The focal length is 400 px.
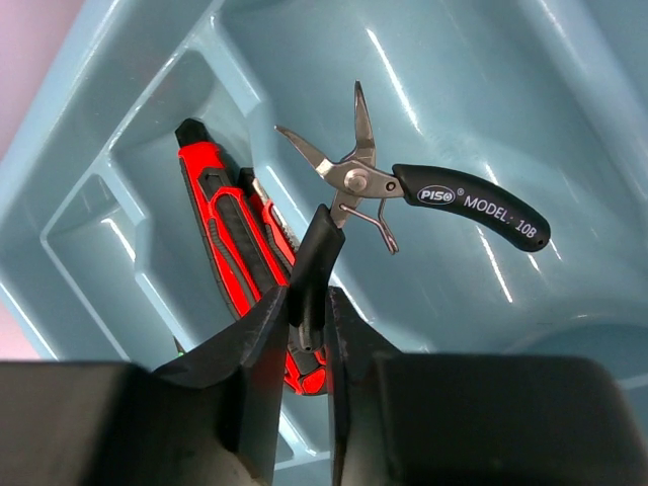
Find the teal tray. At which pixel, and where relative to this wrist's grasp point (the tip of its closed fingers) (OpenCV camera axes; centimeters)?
(567,91), offset (8.6, -6.8, -2.3)

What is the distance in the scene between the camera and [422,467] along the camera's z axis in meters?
0.036

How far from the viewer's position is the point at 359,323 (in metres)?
0.104

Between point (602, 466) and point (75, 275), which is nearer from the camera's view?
point (602, 466)

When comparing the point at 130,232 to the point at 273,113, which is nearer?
the point at 273,113

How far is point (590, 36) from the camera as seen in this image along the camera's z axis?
118mm

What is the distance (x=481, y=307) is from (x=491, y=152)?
0.087 metres

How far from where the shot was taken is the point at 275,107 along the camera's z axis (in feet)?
0.647

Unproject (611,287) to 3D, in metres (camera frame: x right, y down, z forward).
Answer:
(0.140, 0.018, 0.189)

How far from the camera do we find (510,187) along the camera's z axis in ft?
0.651

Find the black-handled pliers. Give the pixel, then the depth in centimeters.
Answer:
[461, 198], 12.7 centimeters

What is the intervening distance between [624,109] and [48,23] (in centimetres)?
36.9

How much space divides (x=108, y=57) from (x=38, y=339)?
0.222 m

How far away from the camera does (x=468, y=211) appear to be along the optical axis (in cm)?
12.9

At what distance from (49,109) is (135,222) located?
0.080 meters

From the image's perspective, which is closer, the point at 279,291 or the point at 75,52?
the point at 279,291

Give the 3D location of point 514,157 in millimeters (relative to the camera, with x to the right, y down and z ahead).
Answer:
(95, -45, 193)

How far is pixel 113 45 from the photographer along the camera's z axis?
0.182 m

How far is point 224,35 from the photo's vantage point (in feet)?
0.633
